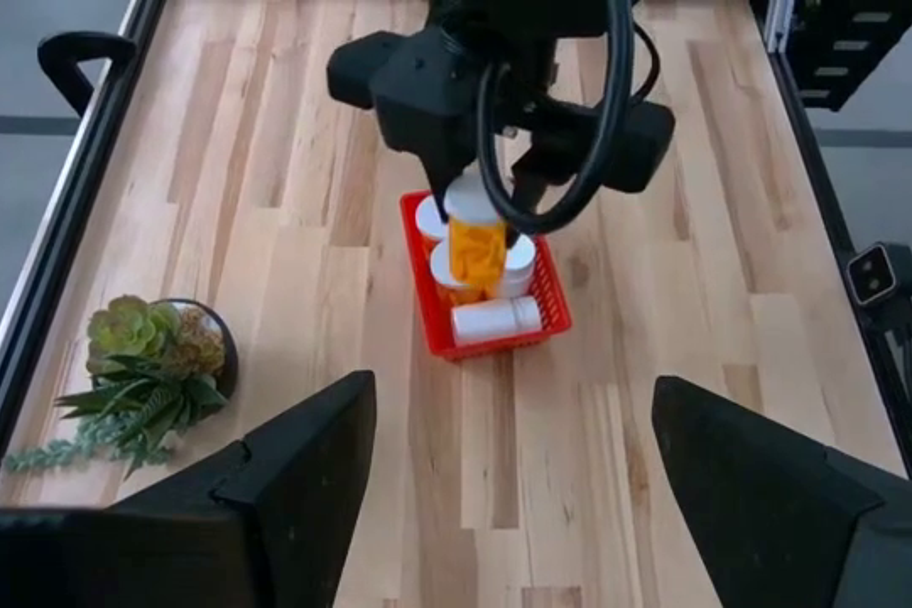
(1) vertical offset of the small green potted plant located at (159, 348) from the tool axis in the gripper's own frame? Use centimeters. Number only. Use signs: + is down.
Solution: 9.9
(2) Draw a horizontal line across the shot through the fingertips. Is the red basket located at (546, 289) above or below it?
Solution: Above.
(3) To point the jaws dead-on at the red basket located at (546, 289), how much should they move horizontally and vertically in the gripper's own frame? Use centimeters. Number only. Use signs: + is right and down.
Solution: 4.8, 8.2
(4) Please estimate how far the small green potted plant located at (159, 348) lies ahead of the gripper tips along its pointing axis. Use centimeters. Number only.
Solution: 24.7
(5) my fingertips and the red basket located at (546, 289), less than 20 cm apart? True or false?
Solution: False.
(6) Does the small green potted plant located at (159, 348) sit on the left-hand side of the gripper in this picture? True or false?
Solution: True.
